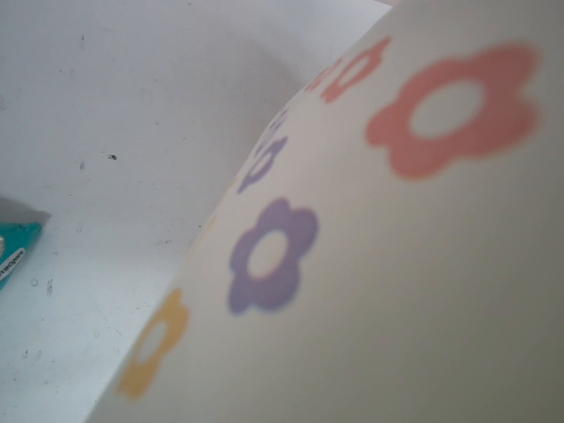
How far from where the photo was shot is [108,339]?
20.2 centimetres

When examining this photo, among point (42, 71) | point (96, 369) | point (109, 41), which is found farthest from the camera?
point (109, 41)

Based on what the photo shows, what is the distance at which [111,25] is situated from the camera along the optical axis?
24.3 cm

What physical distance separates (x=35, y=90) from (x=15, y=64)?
0.026 metres

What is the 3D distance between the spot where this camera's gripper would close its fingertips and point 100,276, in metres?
0.191

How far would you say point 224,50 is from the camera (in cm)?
27.4

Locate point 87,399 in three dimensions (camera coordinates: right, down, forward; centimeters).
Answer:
(-15.0, 13.5, 19.2)

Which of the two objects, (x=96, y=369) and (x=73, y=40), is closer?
(x=96, y=369)

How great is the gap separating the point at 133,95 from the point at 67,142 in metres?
0.069

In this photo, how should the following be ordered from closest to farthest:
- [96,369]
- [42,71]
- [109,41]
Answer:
[96,369]
[42,71]
[109,41]

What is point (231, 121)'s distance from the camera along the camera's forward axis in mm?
263

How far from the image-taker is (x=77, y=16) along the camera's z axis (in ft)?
0.771

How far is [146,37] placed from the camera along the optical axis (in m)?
0.251

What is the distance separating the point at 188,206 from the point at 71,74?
154 millimetres

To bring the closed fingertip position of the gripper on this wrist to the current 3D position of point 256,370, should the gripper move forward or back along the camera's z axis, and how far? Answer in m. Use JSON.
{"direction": "back", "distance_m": 0.048}

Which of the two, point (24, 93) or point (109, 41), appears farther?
point (109, 41)

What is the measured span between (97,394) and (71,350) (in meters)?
0.038

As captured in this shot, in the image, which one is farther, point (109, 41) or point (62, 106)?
point (109, 41)

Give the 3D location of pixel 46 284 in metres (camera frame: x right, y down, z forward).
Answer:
(-0.186, 0.054, 0.196)

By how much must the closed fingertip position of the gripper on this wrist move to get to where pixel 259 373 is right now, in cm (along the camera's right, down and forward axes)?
(-0.7, -2.0, -4.9)

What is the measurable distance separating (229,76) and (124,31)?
108 mm

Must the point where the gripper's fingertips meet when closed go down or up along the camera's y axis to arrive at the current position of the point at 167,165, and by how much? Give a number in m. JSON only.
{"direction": "up", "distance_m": 0.091}

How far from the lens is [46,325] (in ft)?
0.631

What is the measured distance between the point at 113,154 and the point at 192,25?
0.534 ft

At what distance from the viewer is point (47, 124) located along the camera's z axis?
0.214 metres

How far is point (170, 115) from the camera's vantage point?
0.804 feet

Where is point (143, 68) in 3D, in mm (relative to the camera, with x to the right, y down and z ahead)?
(-140, -136, 245)
